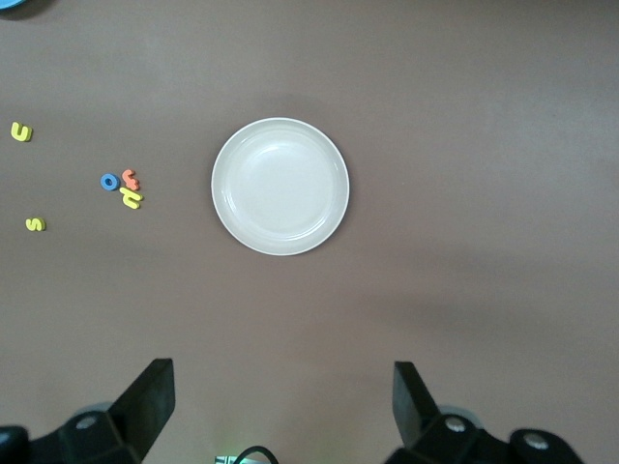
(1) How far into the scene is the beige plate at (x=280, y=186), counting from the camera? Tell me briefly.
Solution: Somewhere near 55.7 cm.
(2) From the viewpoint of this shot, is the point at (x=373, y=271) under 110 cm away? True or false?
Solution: True.
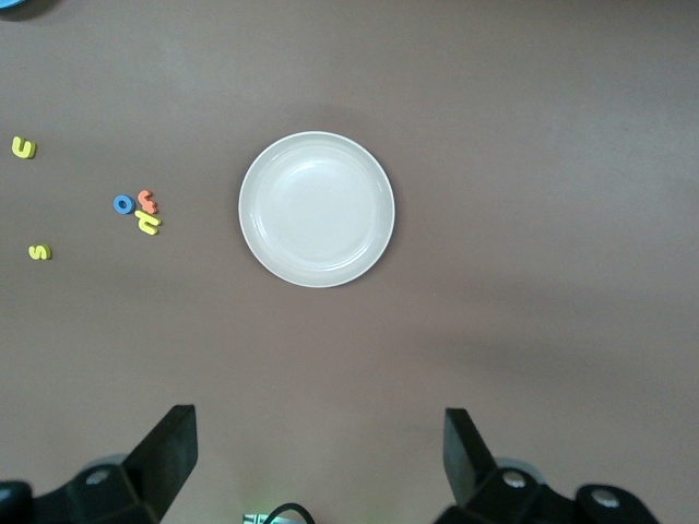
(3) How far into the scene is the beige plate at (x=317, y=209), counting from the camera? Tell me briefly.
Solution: Somewhere near 55.5 cm.
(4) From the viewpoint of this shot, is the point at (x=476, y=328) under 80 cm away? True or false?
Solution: True.
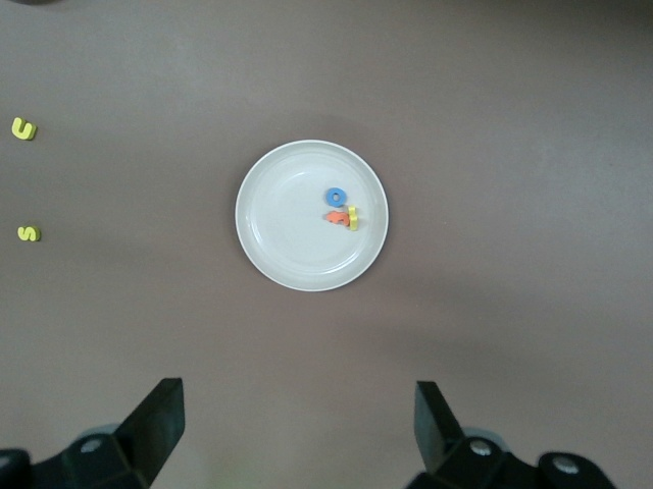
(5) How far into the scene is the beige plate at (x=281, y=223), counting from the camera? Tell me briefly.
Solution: Somewhere near 53.4 cm.
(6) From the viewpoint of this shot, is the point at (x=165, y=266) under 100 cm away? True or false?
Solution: True.
